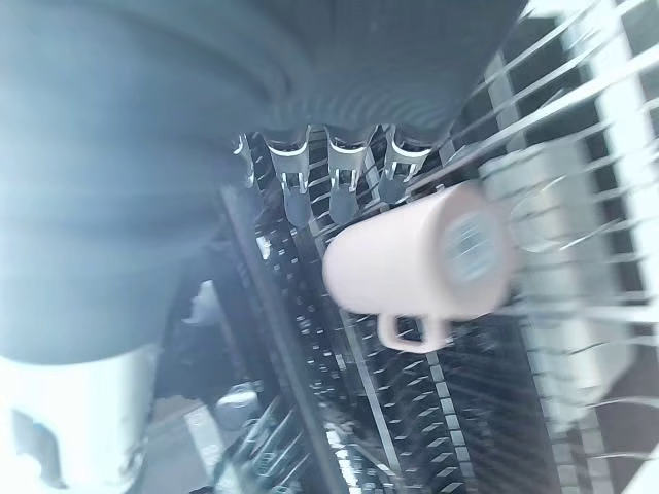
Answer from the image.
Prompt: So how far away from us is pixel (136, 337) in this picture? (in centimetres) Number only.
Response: 12

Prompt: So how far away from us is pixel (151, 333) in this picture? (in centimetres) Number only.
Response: 13

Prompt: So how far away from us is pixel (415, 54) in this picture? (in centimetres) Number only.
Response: 7

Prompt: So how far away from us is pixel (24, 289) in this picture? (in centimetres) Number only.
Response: 9

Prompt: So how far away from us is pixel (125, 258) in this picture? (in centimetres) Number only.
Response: 9

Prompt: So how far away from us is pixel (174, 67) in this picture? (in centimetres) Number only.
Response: 6

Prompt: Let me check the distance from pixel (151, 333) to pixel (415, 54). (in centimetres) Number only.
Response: 12

